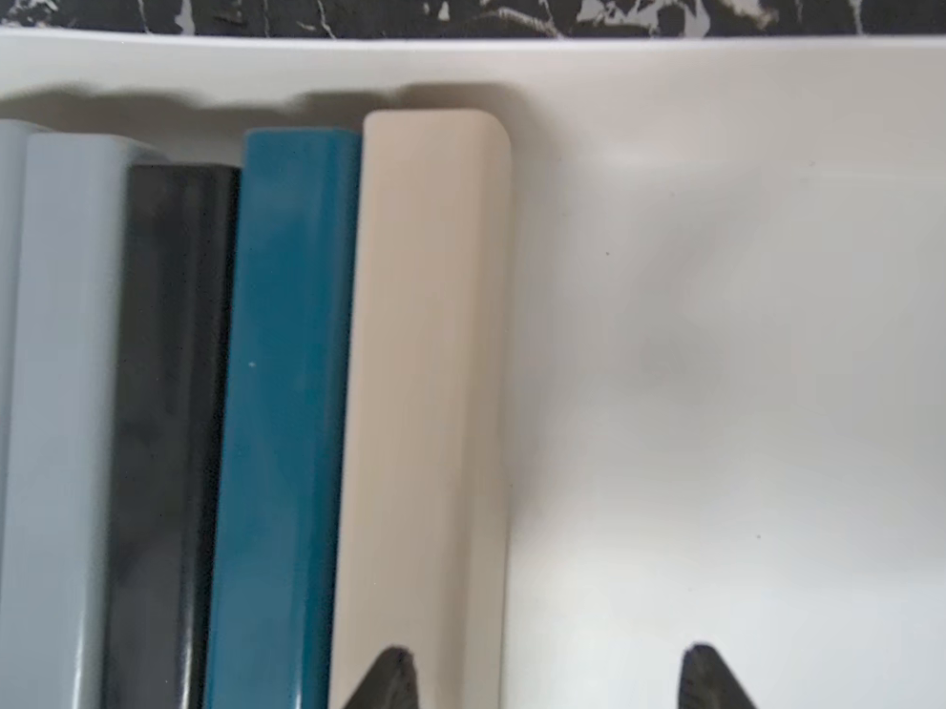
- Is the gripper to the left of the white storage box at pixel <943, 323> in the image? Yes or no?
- yes
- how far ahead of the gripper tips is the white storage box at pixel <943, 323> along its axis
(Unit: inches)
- Something like 2.2 inches.
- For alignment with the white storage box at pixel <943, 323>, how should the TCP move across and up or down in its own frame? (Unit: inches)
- Go 3.1 inches right and 1.1 inches up.
